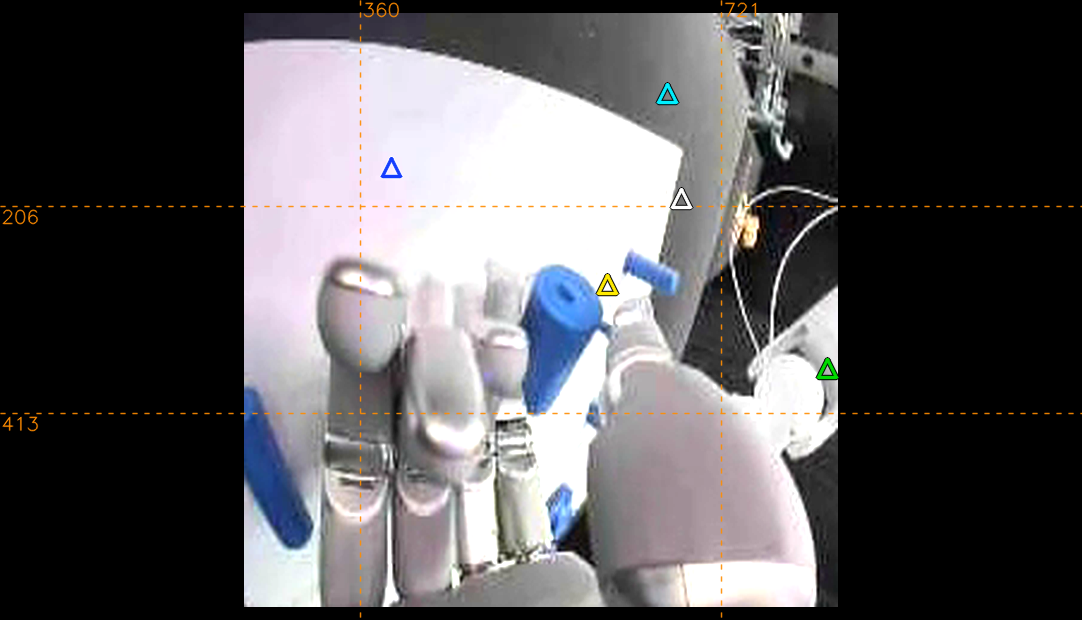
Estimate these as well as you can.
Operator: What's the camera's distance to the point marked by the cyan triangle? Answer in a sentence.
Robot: In this image, the depth of the point marked by the cyan triangle is roughly 0.240 m.
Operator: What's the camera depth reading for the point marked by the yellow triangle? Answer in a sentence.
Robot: In camera coordinates, the point marked by the yellow triangle has a depth of 0.245 m.
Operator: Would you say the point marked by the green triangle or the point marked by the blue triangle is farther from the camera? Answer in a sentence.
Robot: In this photo, of the point marked by the green triangle and the point marked by the blue triangle, the more distant one is the point marked by the green triangle.
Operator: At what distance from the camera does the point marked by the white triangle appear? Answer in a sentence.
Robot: The distance between the lens and the point marked by the white triangle is 0.343 m.
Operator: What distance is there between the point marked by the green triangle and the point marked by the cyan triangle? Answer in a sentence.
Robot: Between the point marked by the green triangle and the point marked by the cyan triangle, the distance is 0.297 m.
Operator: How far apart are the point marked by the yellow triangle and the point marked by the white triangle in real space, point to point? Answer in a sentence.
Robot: The actual distance between the point marked by the yellow triangle and the point marked by the white triangle is close to 0.171 m.
